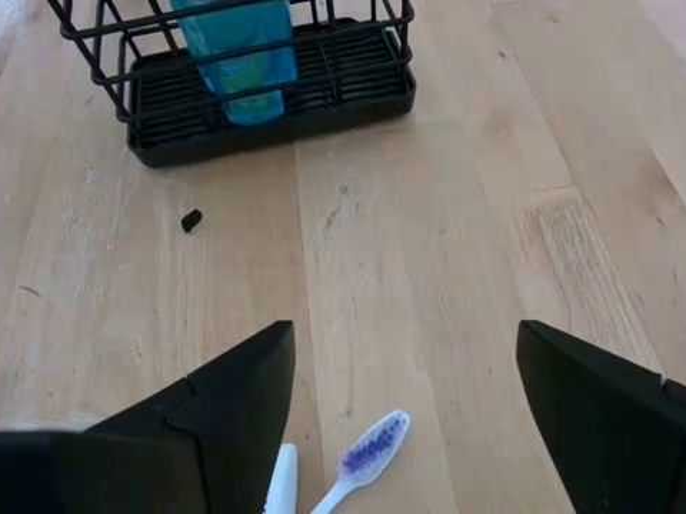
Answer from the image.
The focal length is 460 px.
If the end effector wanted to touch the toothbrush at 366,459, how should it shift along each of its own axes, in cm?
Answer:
0.8 centimeters to the left / 6.8 centimeters down / 3.1 centimeters forward
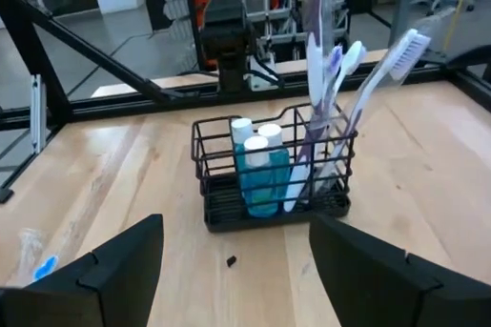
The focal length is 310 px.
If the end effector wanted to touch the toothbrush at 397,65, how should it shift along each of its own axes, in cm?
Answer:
12.4 centimeters to the right / 5.1 centimeters up / 13.3 centimeters forward
